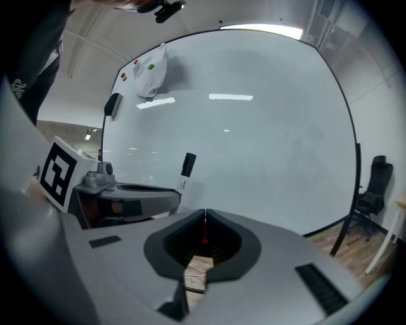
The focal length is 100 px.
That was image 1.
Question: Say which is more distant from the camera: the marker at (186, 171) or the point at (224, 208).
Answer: the point at (224, 208)

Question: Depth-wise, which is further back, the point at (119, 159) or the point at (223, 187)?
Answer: the point at (119, 159)

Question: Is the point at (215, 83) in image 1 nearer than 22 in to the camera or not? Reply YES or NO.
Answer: YES

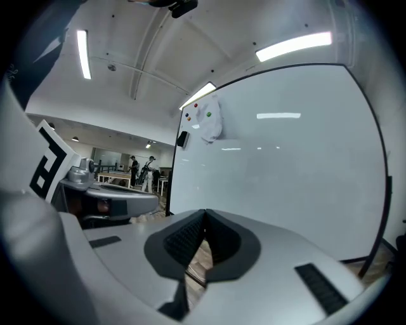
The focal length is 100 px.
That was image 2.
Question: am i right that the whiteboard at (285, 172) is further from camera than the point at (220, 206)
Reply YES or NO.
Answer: NO

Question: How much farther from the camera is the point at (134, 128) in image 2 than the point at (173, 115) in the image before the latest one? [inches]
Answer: 97.8 in

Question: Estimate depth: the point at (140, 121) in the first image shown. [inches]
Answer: roughly 11.5 in

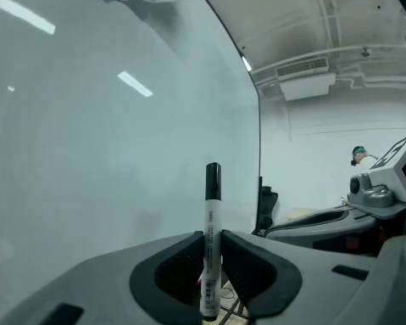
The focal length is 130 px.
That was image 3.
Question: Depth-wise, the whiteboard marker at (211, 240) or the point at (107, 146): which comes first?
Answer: the whiteboard marker at (211, 240)

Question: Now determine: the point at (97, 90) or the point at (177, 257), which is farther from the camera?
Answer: the point at (97, 90)

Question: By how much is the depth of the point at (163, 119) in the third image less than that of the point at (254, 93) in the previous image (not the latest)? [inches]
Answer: 8.1 in

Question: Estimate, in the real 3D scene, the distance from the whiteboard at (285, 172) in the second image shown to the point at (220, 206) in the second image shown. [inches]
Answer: roughly 12.2 in

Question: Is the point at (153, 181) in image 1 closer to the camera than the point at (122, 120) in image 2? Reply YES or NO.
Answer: YES

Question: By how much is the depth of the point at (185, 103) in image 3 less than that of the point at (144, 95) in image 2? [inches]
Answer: 85.1 in

